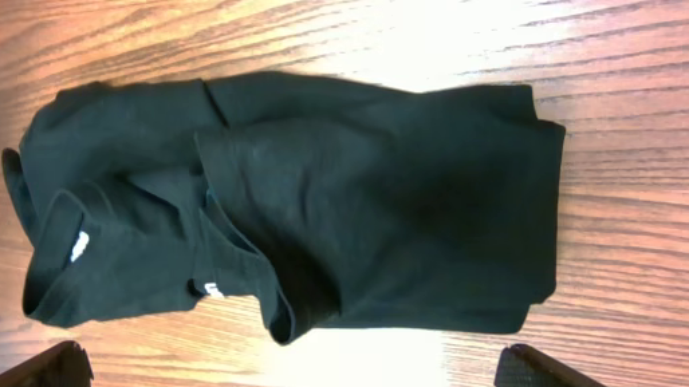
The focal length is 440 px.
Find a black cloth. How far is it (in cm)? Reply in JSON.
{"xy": [345, 200], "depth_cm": 25.4}
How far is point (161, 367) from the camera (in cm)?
39.7
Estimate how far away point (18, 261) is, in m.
0.430
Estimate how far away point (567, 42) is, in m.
0.223
